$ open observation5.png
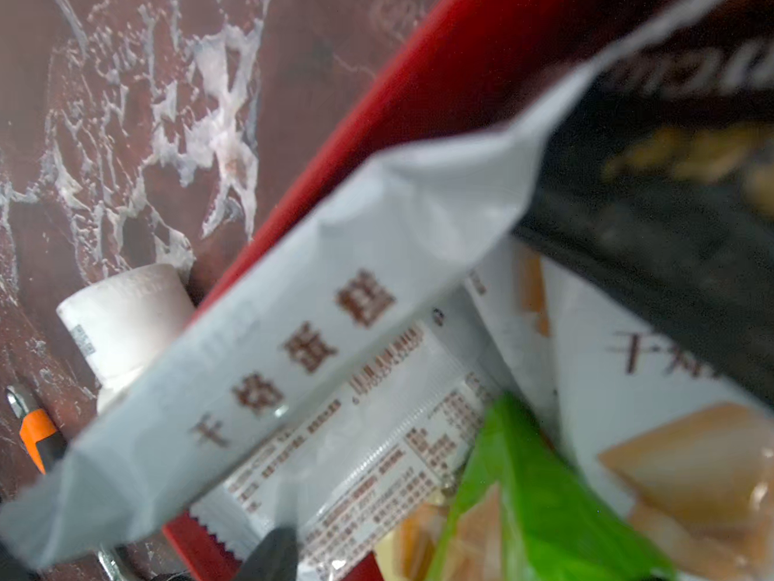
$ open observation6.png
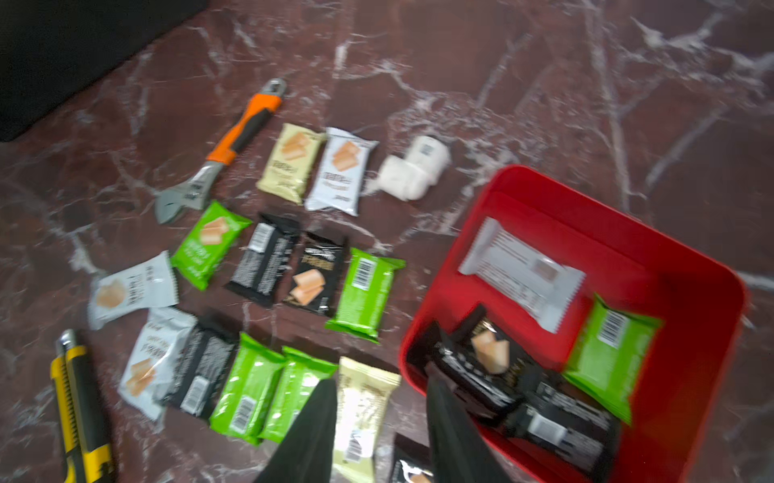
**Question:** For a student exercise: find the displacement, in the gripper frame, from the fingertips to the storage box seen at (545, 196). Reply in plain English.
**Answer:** 0.142 m right, 0.012 m up and 0.165 m forward, gripper frame.

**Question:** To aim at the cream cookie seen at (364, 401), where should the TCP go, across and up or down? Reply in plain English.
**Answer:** Needs 0.016 m left and 0.137 m down to point at the cream cookie seen at (364, 401).

